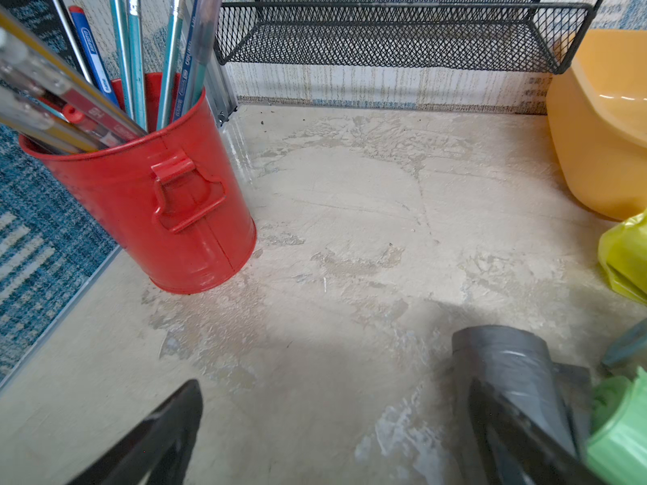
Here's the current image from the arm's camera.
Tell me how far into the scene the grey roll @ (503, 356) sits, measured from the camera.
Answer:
I'd say 4.8 inches.
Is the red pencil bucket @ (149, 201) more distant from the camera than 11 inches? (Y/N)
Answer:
N
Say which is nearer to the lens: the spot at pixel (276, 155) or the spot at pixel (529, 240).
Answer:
The spot at pixel (529, 240) is the nearer one.
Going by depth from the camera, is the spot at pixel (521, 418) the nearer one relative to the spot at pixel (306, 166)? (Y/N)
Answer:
Y
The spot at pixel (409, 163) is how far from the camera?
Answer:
That's 11.0 inches.
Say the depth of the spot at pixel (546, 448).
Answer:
Close to 2.4 inches.
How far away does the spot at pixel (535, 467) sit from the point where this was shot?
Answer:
Maybe 2.5 inches.
